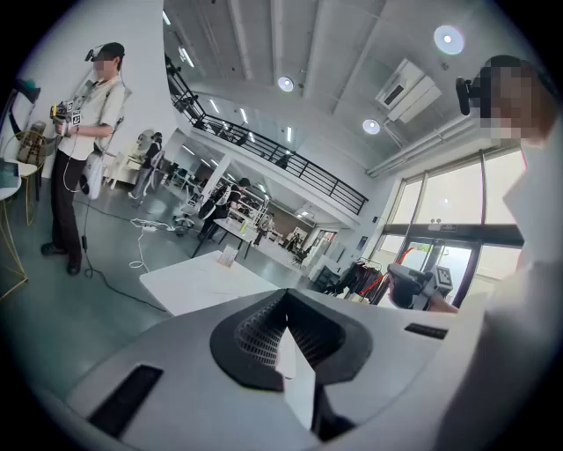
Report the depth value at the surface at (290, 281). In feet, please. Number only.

11.5

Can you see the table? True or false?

true

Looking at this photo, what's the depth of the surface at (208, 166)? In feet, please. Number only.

18.9

